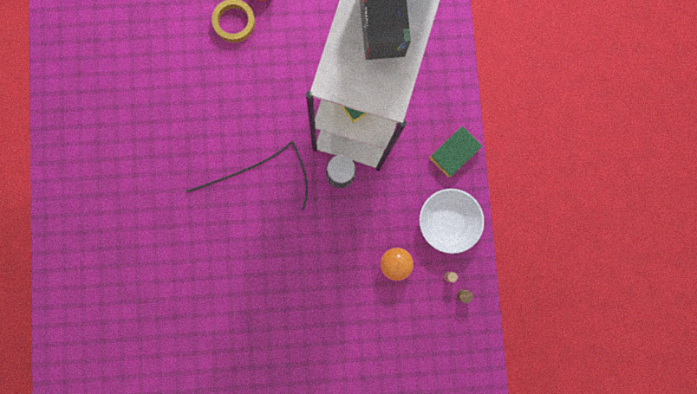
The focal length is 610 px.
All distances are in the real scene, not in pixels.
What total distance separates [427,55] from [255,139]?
1.571 ft

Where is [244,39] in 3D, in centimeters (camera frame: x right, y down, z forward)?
(-25.7, -39.2, 150.2)

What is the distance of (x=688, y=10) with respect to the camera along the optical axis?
2.35 metres

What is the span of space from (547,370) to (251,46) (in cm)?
153.4

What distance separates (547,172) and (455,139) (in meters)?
0.93

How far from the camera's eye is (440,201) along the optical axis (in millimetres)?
1464

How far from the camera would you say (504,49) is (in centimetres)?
230.6

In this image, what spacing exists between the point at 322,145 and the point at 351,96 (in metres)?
0.48

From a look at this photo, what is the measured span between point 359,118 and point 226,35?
47.1 centimetres

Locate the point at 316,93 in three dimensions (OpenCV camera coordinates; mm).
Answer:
(-52, -171, 1003)

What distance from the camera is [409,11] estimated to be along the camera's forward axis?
1024 millimetres

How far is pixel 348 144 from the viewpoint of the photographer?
4.847 ft

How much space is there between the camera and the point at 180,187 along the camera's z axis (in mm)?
1460

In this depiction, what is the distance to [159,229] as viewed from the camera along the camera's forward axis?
56.96 inches

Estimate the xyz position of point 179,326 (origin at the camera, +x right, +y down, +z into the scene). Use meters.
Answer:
(-0.396, 0.303, 1.424)

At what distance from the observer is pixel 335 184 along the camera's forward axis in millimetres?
1408

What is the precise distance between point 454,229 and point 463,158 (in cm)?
17.3

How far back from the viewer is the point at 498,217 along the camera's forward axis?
2.23m
